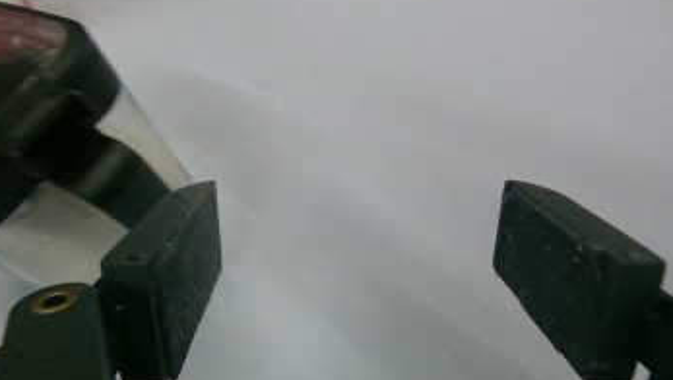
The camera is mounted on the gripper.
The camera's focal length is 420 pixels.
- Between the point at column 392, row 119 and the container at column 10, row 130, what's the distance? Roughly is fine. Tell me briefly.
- 0.15 m or so.
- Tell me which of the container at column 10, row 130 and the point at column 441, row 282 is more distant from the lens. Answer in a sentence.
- That's the point at column 441, row 282.
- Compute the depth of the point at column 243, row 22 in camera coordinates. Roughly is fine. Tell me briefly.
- About 0.27 m from the camera.
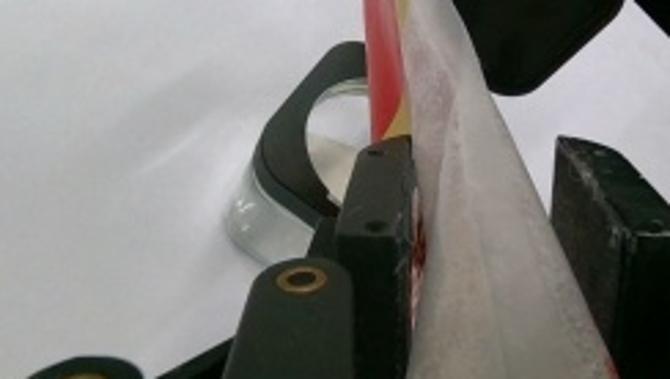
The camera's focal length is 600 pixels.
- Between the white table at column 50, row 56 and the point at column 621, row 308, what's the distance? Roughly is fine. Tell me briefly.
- 0.27 m or so.
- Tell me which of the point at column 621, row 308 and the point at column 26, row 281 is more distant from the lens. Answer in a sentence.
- That's the point at column 26, row 281.
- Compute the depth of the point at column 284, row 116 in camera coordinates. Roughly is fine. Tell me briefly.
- About 0.21 m from the camera.
